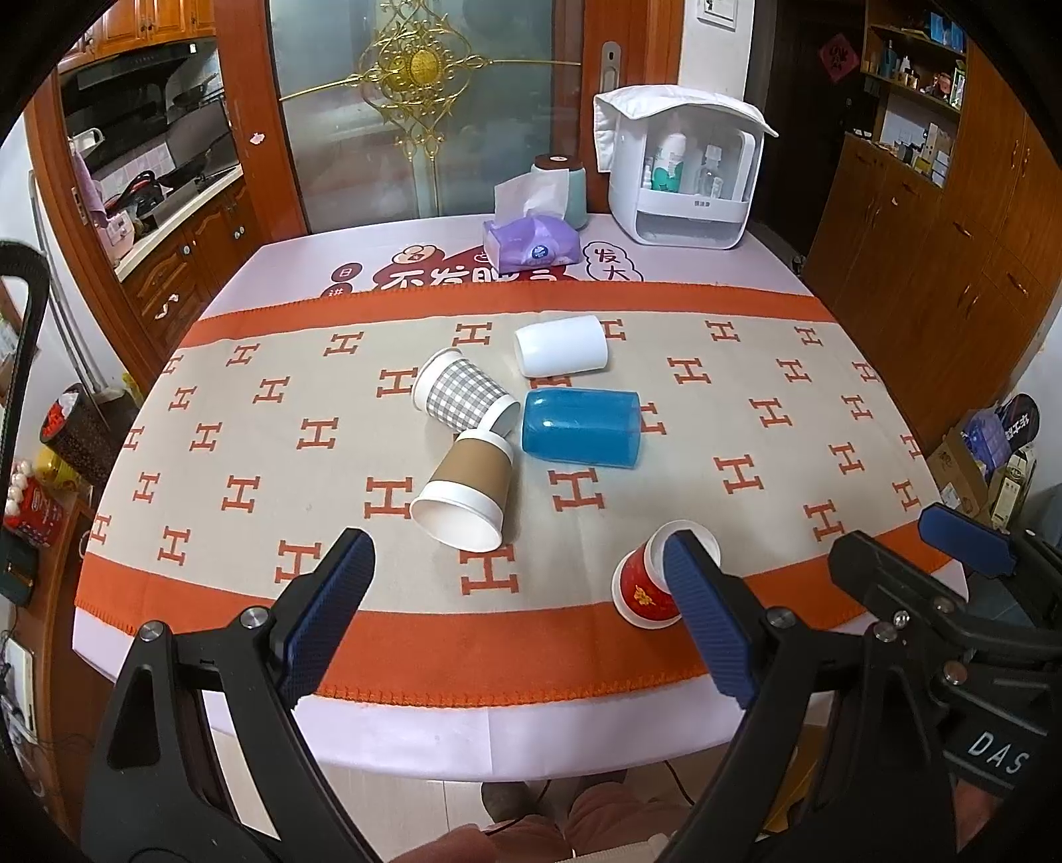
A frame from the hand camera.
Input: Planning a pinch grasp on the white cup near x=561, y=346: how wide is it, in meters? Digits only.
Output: 0.062
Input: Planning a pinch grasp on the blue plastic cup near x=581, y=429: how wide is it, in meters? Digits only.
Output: 0.068
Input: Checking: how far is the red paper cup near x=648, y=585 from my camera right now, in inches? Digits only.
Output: 10.0
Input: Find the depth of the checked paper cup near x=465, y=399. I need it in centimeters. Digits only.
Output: 36.7
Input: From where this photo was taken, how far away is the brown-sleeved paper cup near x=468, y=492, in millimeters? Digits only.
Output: 299
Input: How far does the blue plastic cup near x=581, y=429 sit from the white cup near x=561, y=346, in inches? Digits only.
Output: 4.5
